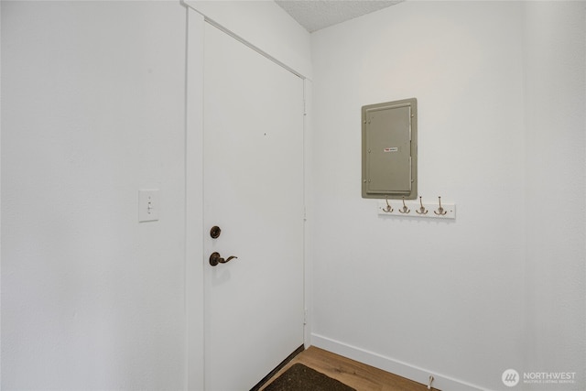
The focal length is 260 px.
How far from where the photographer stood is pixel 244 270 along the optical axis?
5.03 feet

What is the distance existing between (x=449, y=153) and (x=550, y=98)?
55cm

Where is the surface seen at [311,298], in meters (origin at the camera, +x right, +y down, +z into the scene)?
(0.15, 0.84, 2.12)

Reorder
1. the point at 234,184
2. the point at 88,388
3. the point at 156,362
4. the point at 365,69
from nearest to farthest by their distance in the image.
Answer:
the point at 88,388 < the point at 156,362 < the point at 234,184 < the point at 365,69

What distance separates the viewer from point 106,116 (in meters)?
0.95

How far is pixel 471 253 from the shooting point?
1.54 m

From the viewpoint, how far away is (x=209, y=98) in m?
1.30

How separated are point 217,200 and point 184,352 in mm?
724

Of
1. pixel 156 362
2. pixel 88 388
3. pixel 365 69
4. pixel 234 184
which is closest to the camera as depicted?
pixel 88 388

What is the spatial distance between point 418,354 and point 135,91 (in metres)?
2.15

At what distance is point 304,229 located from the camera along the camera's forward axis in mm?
2041

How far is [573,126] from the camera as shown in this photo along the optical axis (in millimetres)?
946

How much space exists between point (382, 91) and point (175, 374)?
2.00 m

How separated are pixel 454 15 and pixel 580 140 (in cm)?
110

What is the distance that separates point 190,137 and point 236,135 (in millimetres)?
304

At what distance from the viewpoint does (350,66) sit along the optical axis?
6.27 ft

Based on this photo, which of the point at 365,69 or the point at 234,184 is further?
the point at 365,69

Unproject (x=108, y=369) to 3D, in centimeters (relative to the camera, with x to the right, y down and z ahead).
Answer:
(-68, 64, 96)

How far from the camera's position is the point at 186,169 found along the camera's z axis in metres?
1.20

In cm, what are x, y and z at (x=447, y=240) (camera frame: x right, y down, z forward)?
(95, 28, 160)

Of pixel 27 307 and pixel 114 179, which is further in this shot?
pixel 114 179

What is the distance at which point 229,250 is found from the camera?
1435 millimetres
